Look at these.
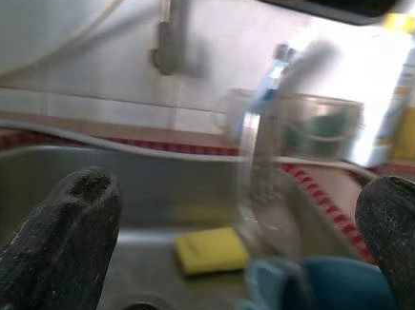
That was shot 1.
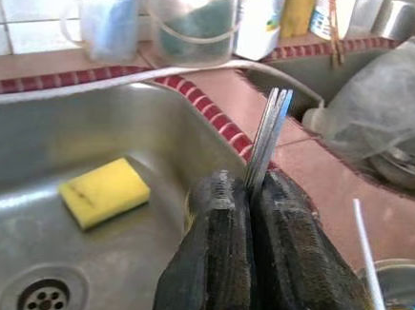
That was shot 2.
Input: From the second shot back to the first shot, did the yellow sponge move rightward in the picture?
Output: Yes.
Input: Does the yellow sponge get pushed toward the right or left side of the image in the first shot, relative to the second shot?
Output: Right.
